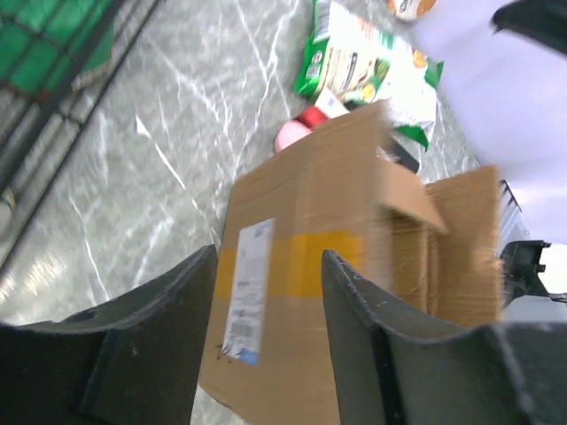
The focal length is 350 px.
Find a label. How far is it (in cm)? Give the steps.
Position in the image: (243, 332)
Endpoints: (240, 359), (257, 223)
Size in pixels = sqrt((257 - 240)^2 + (359 - 223)^2) = 137 px
Real size ≈ 12.5 cm
Depth = focal length * real size / size in pixels = 350 * 12.5 / 137 = 31.9 cm
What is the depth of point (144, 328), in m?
0.072
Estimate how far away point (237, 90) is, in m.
0.476
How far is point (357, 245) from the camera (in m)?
0.223
